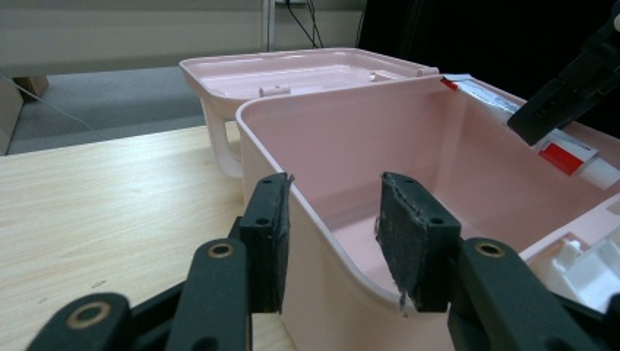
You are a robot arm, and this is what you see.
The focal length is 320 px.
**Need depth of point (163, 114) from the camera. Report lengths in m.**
1.690 m.

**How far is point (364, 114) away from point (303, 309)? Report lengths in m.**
0.153 m.

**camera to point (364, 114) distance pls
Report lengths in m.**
0.249 m.

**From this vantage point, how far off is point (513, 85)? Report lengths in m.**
1.015 m.

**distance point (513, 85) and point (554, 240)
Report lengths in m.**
1.100 m.

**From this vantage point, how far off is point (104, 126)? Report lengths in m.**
1.536 m.

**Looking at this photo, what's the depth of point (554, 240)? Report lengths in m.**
0.126 m.

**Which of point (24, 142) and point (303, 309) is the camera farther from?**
Point (24, 142).

